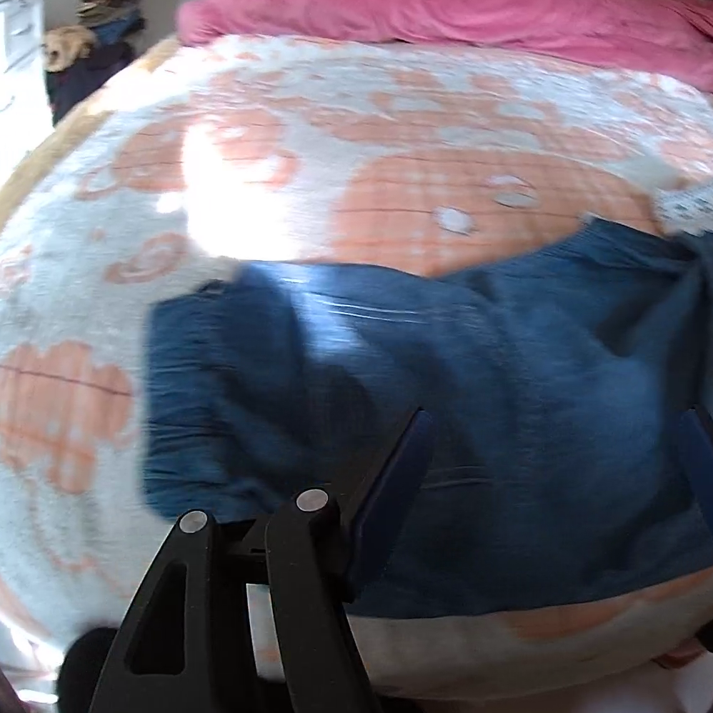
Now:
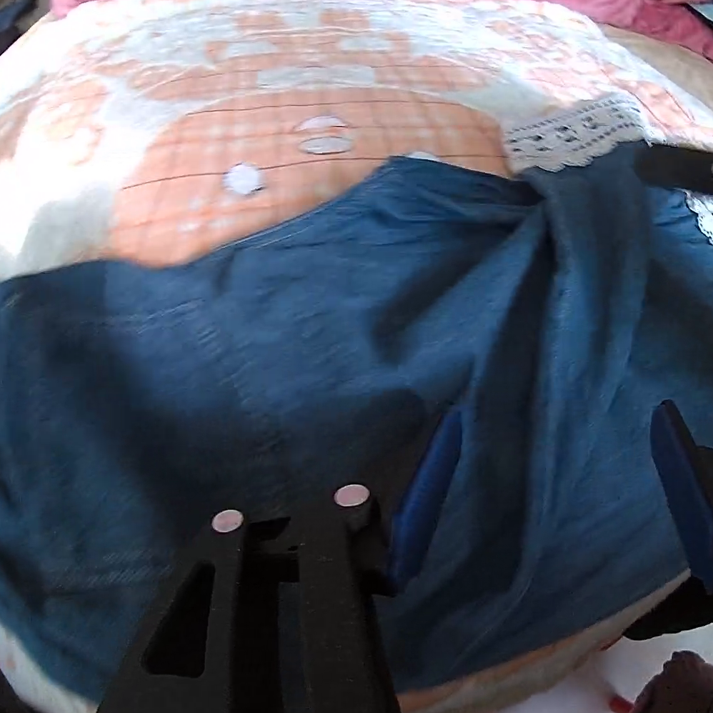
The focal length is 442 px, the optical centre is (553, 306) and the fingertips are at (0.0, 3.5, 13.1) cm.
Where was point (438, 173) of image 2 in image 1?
[619, 232]
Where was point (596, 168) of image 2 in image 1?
out of view
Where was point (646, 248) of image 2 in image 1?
out of view
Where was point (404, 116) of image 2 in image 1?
[571, 181]
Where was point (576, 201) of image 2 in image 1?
out of view
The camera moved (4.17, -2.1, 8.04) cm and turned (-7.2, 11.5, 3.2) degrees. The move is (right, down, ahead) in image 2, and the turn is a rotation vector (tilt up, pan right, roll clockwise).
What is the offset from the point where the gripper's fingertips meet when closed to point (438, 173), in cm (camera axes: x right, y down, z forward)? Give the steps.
In image 1: (619, 232)
Lens distortion: too large to triangulate
Estimated depth ≈ 20.8 cm
Right of the camera ≈ -5.8 cm
Down from the camera ≈ -6.6 cm
From the fingertips = (right, down, depth) - fingertips = (-5.8, -6.6, 20.8) - (0.0, 3.5, 13.1) = (-5.8, -10.1, 7.7) cm
Between the fingers? no
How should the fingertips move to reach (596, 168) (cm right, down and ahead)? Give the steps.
In image 1: out of view, so can't triangulate
Estimated depth ≈ 25.6 cm
Right of the camera ≈ 2.5 cm
Down from the camera ≈ -8.3 cm
From the fingertips = (right, down, depth) - fingertips = (2.5, -8.3, 25.6) - (0.0, 3.5, 13.1) = (2.5, -11.8, 12.5) cm
Between the fingers? no
